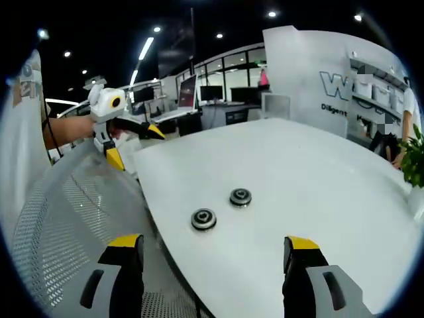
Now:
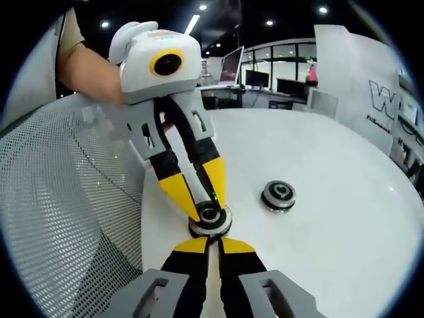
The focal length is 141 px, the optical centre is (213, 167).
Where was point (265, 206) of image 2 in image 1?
[233, 205]
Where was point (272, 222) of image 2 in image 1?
[240, 213]
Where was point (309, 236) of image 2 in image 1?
[266, 216]
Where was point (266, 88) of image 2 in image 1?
[221, 100]
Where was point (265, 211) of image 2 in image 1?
[234, 207]
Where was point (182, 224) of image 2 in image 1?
[187, 228]
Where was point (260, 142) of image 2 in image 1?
[222, 161]
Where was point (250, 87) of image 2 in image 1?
[206, 102]
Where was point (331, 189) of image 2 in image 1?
[280, 184]
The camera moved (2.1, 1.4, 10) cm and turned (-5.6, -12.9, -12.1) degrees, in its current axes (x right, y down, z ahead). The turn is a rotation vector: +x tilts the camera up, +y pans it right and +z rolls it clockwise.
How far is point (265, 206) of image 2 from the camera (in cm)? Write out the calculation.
In image 1: (233, 205)
Lens distortion: too large to triangulate
Depth by eye ≈ 15.8 cm
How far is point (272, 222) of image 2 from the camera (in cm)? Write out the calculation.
In image 1: (240, 213)
Lens distortion: too large to triangulate
Depth by eye ≈ 13.8 cm
